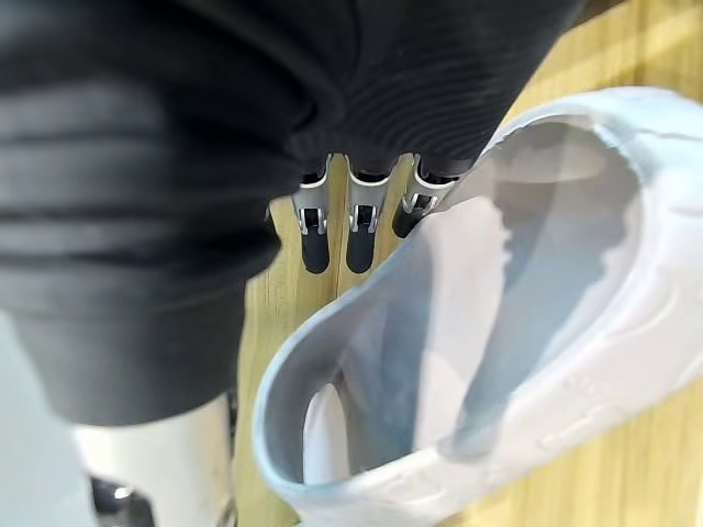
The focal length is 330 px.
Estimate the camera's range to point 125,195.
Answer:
The depth is 4.2 cm.
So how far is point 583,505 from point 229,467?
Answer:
It comes to 9.9 cm.
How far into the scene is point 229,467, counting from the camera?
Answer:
6.9 cm.
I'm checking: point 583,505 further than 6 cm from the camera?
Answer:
yes
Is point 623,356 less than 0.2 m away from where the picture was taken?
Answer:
yes
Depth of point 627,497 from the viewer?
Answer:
8.4 cm from the camera.
